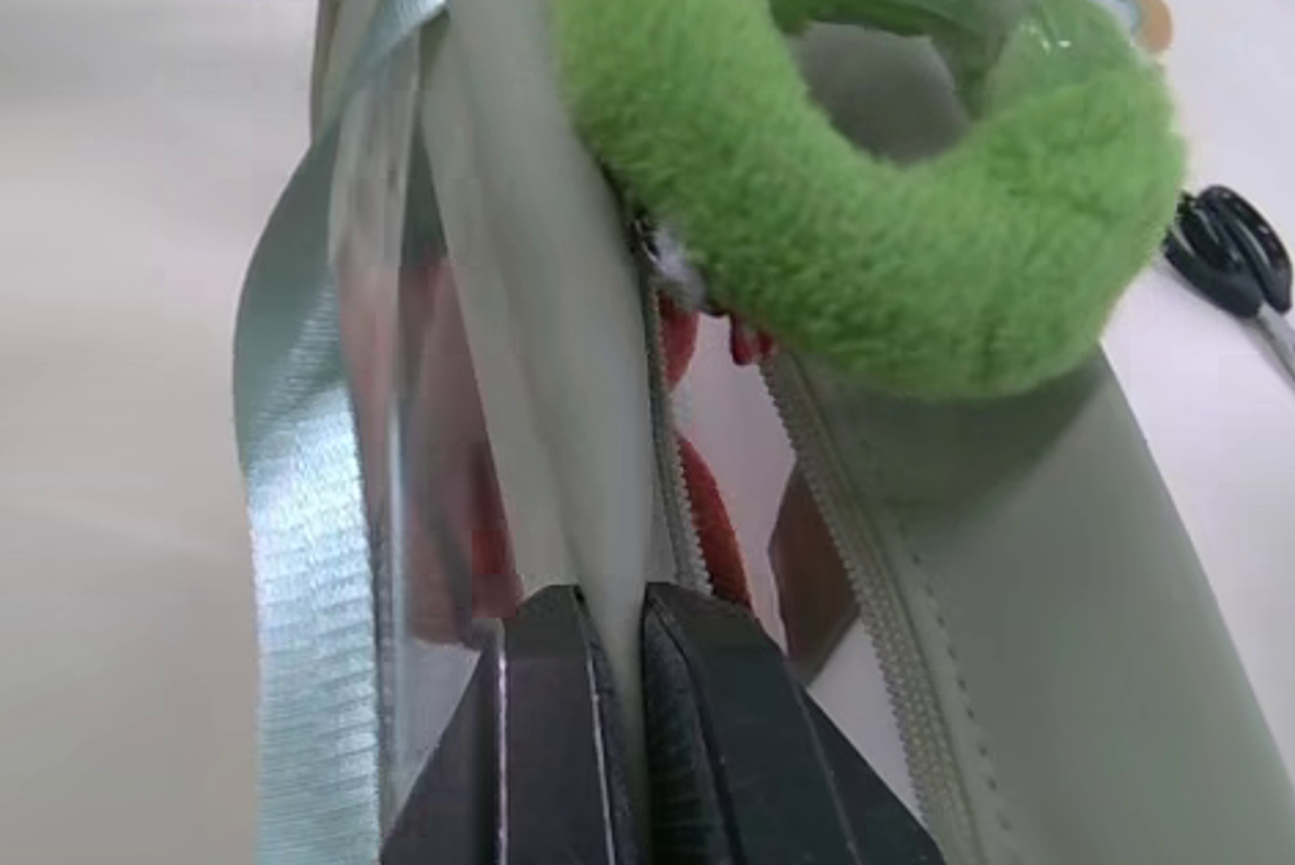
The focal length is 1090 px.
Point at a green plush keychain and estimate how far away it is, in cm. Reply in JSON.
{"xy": [958, 273], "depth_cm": 9.5}
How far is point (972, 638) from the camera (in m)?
0.10
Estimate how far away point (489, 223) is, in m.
0.11
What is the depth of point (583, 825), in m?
0.07
